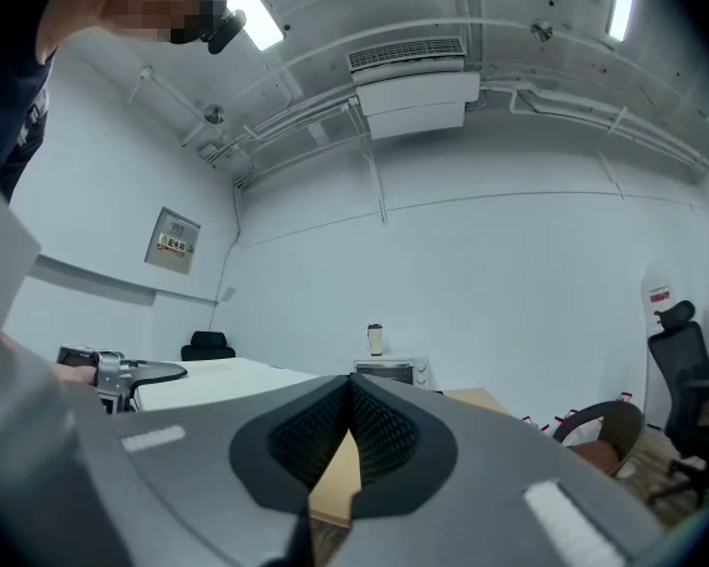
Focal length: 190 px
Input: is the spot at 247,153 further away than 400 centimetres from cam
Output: Nope
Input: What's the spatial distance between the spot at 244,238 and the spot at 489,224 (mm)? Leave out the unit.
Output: 2512
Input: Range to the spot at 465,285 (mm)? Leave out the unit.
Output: 1204
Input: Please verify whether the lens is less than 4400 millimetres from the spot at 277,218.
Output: Yep
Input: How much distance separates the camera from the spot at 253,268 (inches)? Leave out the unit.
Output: 74.7
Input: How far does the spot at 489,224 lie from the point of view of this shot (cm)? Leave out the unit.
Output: 123.2
